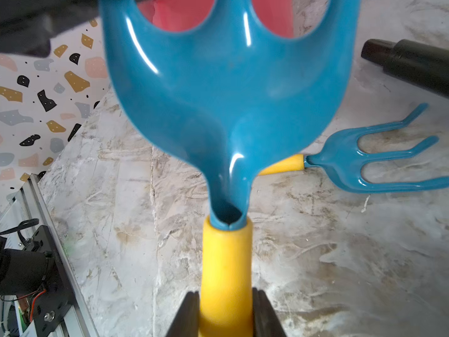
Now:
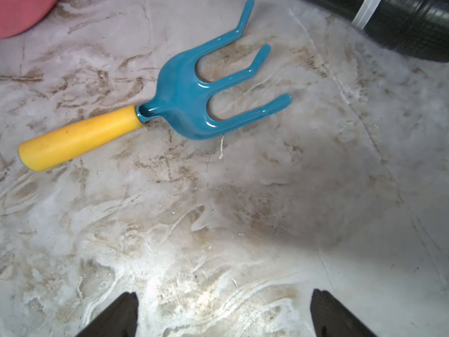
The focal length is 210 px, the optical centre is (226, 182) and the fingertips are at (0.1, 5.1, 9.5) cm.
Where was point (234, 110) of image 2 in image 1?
[385, 179]
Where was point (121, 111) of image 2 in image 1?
[293, 156]
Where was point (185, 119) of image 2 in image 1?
[339, 174]
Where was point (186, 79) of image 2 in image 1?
[347, 147]
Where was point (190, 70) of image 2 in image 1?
[352, 142]
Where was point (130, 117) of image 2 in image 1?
[297, 161]
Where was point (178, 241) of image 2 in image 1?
[305, 264]
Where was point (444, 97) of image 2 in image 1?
out of view
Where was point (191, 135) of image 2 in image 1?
[343, 187]
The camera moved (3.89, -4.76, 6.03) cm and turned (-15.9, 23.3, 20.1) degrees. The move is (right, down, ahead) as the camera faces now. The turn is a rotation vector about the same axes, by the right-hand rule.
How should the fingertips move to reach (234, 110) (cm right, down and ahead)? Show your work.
Match in image 1: (385, 179)
Lens distortion: small
Without the rotation = (385, 179) rotated by (15.9, -23.3, -20.1) degrees = (266, 90)
Parallax in x = 266 − 234 = 32 px
Pixels from centre = 266 − 226 = 40 px
Depth = (focal length × move right − pixels from centre × move ahead) / parallax = (210 × 3.89 − 40 × 6.03) / 32 = (816.9 − 241.2) / 32 = 575.7 / 32 = 18.0 cm
Right of the camera ≈ 0.7 cm
Down from the camera ≈ -5.7 cm
From the fingertips = (right, down, depth) − fingertips = (0.7, -5.7, 18.0) − (0.1, 5.1, 9.5) = (0.6, -10.8, 8.5) cm
Between the fingers? no
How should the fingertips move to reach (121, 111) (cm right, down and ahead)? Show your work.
Match in image 1: (293, 156)
Lens distortion: small
Without the rotation = (293, 156) rotated by (15.9, -23.3, -20.1) degrees = (184, 88)
Parallax in x = 184 − 121 = 63 px
Pixels from centre = 184 − 226 = -42 px
Depth = (focal length × move right − pixels from centre × move ahead) / parallax = (210 × 3.89 − (-42) × 6.03) / 63 = (816.9 − (-253.26)) / 63 = 1070.16 / 63 = 17.0 cm
Right of the camera ≈ -8.4 cm
Down from the camera ≈ -5.3 cm
From the fingertips = (right, down, depth) − fingertips = (-8.4, -5.3, 17.0) − (0.1, 5.1, 9.5) = (-8.5, -10.4, 7.5) cm
Between the fingers? no
